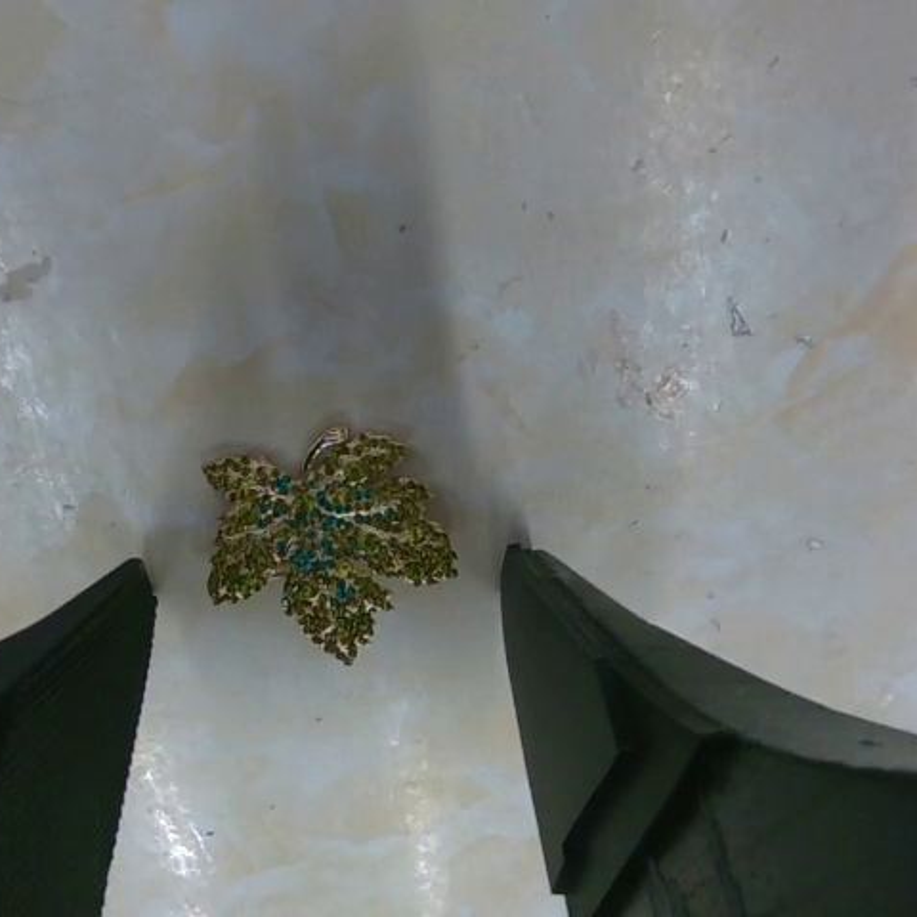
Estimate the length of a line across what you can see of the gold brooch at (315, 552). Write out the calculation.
Actual size: about 4.1 cm
Opposite edges: (208, 582), (431, 521)
Apparent size = sqrt((431 - 208)^2 + (582 - 521)^2) = 231 px
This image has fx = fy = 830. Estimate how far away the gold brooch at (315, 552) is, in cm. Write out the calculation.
Depth = focal length * actual size / apparent size = 830 * 4.1 / 231 = 14.7 cm
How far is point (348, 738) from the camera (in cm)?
16.9
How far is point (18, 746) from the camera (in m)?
0.082
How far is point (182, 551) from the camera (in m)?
0.151
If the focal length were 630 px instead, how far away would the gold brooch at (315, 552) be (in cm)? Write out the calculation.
Depth = focal length * actual size / apparent size = 630 * 4.1 / 231 = 11.2 cm
